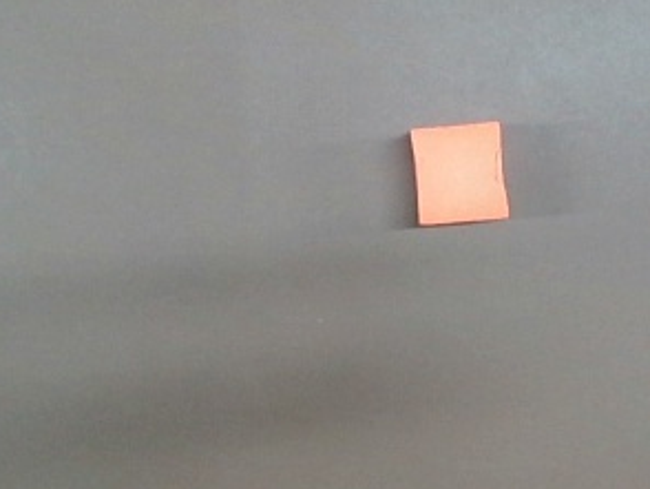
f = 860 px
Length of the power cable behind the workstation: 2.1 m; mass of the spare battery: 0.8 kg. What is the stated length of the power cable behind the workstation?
The stated length of the power cable is 2.1 m.

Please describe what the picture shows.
The picture shows a single orange, roughly square block on a plain grey surface with soft shadows.

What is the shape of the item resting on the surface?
Roughly square

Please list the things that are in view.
An orange block and a grey surface

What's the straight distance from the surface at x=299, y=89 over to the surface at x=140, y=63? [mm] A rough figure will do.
~114mm

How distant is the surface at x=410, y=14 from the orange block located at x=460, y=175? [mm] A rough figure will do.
About 123mm.

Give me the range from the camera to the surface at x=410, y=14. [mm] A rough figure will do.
I'd say 595mm.

